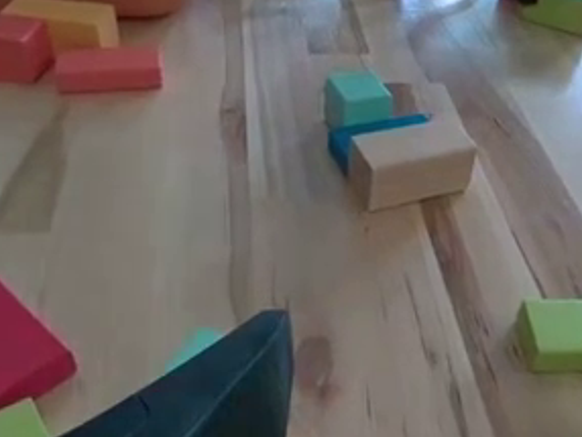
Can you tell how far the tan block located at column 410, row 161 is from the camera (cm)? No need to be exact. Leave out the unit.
33
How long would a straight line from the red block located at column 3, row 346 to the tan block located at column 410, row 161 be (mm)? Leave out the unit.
193
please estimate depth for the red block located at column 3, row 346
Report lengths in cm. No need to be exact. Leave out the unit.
24
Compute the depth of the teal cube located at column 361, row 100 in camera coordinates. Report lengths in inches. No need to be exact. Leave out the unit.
14
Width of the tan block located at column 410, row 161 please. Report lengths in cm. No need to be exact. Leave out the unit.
4
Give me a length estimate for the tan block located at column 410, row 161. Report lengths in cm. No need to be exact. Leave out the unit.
7
